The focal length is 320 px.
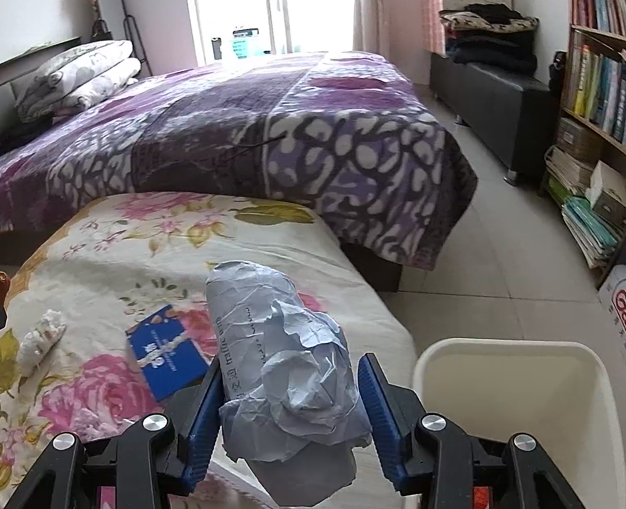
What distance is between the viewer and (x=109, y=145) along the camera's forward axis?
0.535 metres

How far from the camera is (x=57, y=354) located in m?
0.259

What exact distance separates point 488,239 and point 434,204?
1.425 feet

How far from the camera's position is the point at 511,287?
2.140ft

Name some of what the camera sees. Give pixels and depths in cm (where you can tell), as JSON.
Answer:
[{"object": "bookshelf", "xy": [617, 64]}, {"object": "crumpled grey-blue paper ball", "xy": [286, 386], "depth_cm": 8.4}, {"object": "white trash bin", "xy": [519, 360], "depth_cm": 25.0}]

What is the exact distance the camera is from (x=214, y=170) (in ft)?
1.621

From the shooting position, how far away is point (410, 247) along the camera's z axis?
46.6cm

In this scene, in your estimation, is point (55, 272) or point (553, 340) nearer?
point (55, 272)

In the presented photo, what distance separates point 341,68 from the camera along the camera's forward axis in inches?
34.66

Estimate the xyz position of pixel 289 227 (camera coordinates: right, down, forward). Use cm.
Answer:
(-2.9, -3.5, 40.8)

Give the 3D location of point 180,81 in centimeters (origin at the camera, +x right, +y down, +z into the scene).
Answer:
(-55.0, -75.4, 114.3)

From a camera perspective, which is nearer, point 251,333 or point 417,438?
point 417,438

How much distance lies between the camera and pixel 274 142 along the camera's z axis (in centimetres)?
47.3

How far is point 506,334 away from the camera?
55.7 centimetres

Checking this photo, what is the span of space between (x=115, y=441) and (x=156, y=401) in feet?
0.568

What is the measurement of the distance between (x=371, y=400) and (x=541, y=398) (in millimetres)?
323

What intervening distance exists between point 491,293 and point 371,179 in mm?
418

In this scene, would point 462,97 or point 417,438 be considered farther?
point 462,97
